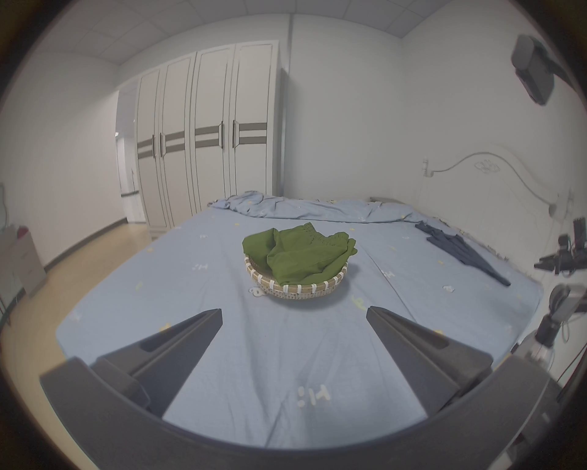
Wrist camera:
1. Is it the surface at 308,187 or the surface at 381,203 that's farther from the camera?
The surface at 308,187.
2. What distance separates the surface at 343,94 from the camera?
Roughly 1417 mm.
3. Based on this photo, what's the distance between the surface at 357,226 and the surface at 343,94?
Roughly 1696 mm.
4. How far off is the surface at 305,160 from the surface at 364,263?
Roughly 1574 mm.
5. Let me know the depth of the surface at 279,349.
Roughly 245 mm.
